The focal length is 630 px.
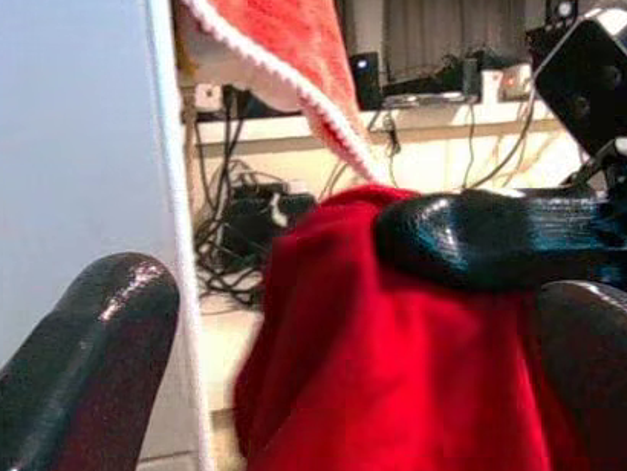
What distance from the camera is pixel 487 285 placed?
0.505 ft

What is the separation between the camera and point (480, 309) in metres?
0.15

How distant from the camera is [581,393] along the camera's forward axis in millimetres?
89

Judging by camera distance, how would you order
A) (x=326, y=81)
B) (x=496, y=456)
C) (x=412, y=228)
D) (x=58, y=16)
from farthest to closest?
(x=326, y=81), (x=58, y=16), (x=412, y=228), (x=496, y=456)

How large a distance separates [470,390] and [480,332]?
0.053 feet

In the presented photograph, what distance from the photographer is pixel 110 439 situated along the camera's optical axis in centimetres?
7.3

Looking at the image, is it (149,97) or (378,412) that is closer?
(378,412)

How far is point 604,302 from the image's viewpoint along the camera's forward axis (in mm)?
89

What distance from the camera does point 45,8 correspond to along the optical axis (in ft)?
0.95

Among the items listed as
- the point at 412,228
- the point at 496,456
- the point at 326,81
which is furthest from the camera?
the point at 326,81

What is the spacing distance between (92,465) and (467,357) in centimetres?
9.4

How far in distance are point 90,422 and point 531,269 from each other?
119 millimetres

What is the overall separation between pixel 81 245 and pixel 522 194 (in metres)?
0.23

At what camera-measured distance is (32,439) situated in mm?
59

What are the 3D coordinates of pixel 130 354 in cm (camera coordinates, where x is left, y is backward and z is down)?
(2.4, -8.0, 1.5)

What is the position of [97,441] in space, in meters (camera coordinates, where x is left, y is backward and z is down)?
(0.024, -0.069, 0.023)

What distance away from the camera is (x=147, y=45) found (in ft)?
1.01

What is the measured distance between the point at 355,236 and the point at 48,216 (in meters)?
0.20

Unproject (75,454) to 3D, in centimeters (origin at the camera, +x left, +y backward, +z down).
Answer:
(2.5, -6.4, 2.3)

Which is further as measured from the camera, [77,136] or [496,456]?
[77,136]

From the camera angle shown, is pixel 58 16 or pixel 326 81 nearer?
pixel 58 16

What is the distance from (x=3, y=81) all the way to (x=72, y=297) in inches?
9.79

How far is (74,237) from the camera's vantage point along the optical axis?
313 millimetres
